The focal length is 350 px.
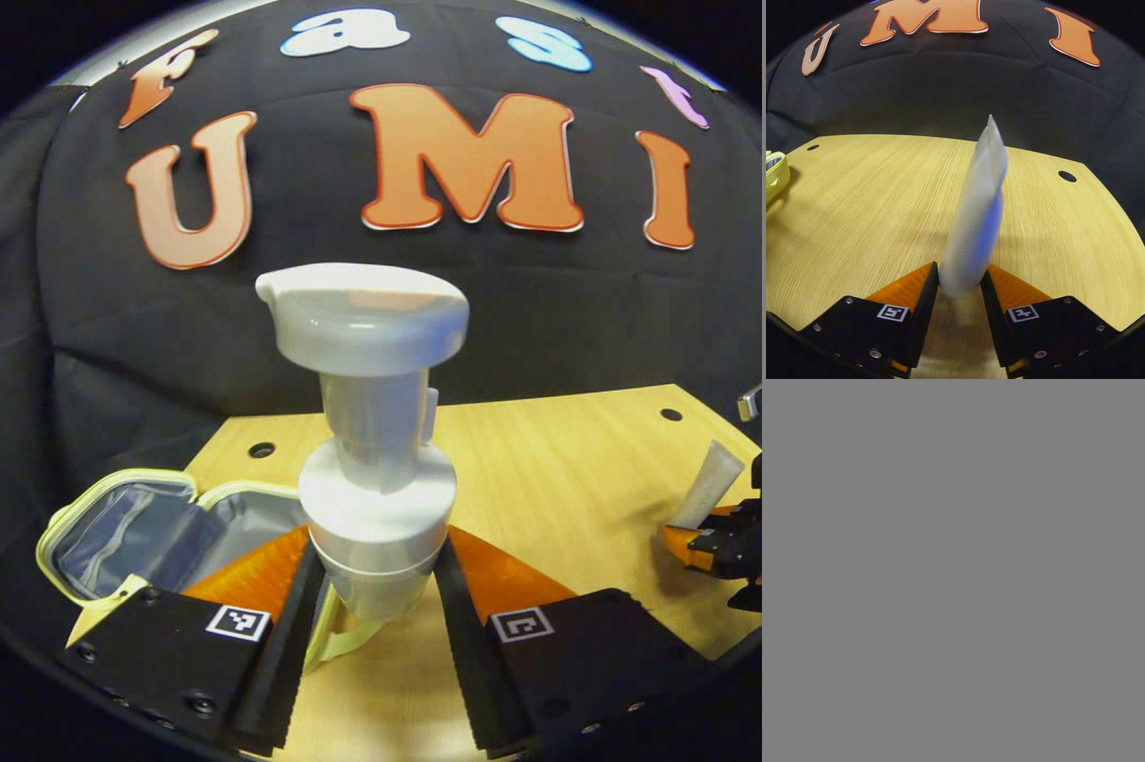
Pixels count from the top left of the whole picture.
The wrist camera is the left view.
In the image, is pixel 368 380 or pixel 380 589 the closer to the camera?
pixel 368 380

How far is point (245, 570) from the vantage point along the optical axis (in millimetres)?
97

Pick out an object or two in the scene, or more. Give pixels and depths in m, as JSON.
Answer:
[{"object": "small yellow suitcase", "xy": [128, 529], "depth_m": 0.345}, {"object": "white pump bottle", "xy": [372, 423], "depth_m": 0.078}]

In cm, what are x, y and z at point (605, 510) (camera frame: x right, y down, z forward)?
(32.2, 21.0, 37.6)

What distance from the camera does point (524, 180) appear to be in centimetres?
43.5

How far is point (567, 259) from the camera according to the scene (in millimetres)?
517

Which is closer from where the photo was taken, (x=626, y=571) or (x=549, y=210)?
(x=626, y=571)

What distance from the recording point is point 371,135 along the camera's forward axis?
0.408 m

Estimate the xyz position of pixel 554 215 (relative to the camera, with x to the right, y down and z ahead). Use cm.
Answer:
(30.2, -32.9, 46.8)

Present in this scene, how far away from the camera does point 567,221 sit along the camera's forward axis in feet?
1.545

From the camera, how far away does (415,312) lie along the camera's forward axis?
0.063m

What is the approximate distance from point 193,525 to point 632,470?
0.668 meters

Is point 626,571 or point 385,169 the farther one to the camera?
point 385,169

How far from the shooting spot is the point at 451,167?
0.433 meters

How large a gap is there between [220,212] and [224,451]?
525mm

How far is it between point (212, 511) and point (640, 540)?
59.4 cm

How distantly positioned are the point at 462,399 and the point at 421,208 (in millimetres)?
440

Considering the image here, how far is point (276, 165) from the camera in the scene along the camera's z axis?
0.436 m
